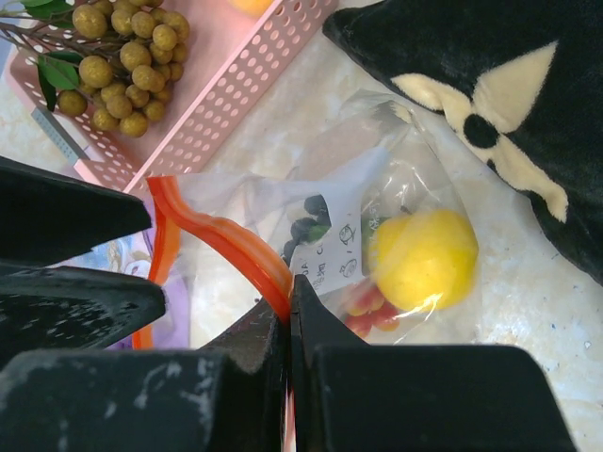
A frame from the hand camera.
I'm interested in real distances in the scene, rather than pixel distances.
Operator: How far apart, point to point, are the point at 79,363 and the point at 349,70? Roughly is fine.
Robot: around 36 centimeters
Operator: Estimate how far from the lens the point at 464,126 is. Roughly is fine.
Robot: around 28 centimeters
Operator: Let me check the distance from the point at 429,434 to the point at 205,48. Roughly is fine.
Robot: around 44 centimeters
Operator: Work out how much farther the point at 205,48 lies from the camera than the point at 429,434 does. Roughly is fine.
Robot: around 36 centimeters
